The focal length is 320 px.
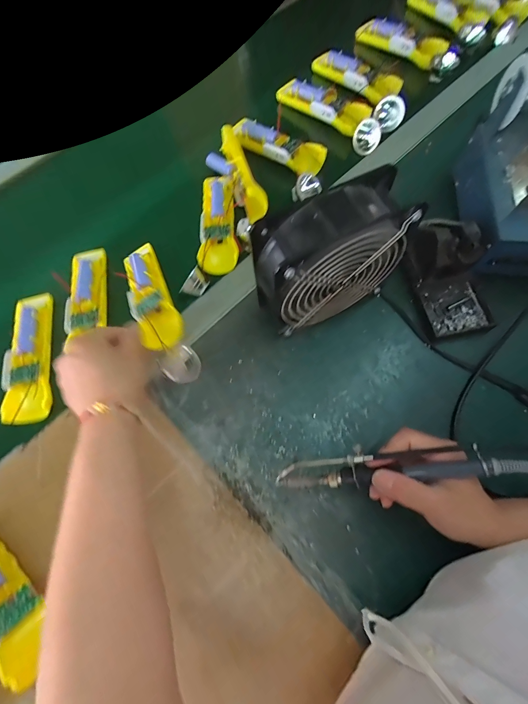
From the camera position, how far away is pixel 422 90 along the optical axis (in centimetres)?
47.3

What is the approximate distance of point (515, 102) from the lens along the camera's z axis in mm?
291

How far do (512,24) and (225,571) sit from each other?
2.359ft

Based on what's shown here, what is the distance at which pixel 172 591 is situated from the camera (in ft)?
0.969

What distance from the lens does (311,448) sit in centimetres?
34.0

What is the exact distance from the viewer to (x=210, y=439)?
346 mm

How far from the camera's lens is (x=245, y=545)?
30.6 centimetres

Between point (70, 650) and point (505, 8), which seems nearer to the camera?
point (70, 650)

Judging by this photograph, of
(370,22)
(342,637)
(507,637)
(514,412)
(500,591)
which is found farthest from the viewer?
(370,22)

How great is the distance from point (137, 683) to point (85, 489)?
108 millimetres

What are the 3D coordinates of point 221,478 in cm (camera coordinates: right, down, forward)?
(-4.4, 13.2, 33.0)

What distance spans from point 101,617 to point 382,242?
33.0 cm

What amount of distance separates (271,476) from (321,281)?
0.671 ft

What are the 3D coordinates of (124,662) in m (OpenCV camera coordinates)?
(-0.076, 0.169, 0.172)

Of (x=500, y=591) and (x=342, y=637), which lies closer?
(x=500, y=591)

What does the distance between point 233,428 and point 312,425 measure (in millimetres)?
87

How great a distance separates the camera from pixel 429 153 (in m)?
0.465

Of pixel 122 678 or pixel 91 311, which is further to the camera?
pixel 91 311

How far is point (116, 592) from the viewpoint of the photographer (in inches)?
7.42

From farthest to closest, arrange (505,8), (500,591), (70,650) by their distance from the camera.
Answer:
(505,8)
(500,591)
(70,650)

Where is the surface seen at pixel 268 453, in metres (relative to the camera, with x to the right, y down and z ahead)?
(0.005, 0.110, 0.341)

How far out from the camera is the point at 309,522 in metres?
0.317

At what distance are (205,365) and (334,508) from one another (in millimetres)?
207
